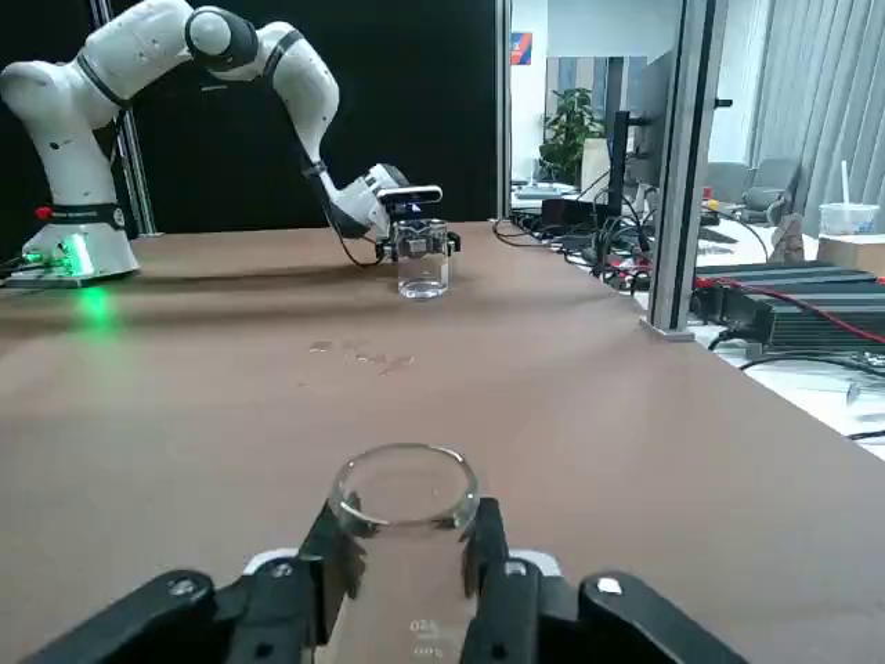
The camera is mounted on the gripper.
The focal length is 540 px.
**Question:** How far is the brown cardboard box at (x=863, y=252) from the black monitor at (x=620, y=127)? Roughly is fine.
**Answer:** Approximately 0.85m

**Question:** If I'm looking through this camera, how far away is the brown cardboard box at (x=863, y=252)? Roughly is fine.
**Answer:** Approximately 0.81m

